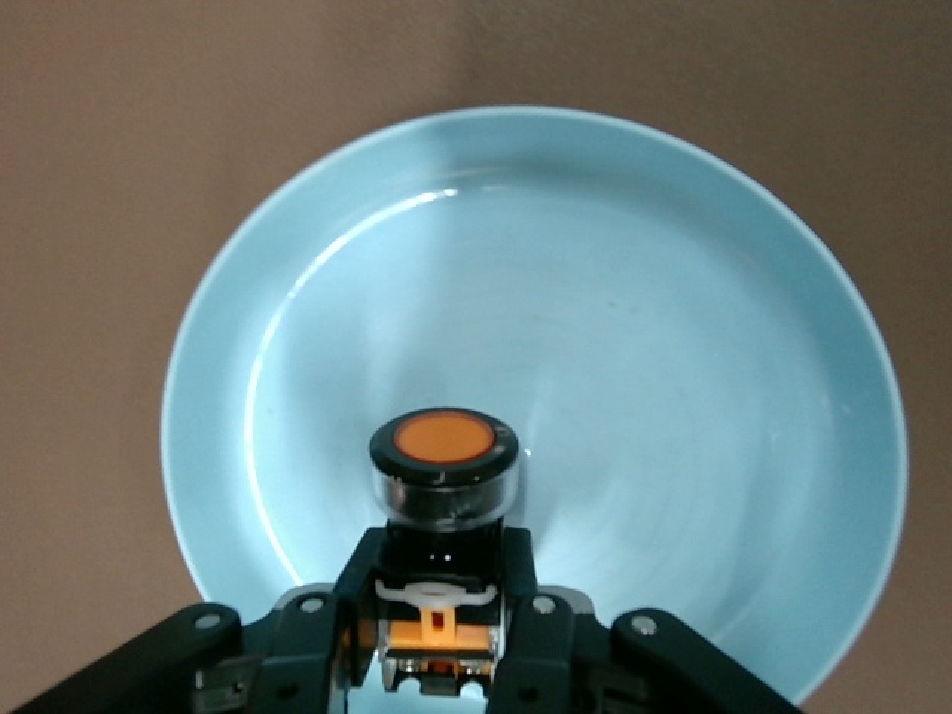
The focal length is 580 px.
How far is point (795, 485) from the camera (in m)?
0.15
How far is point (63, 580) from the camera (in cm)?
19.1
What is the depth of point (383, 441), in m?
0.14
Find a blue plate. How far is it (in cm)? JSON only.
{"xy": [537, 402], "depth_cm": 15.5}
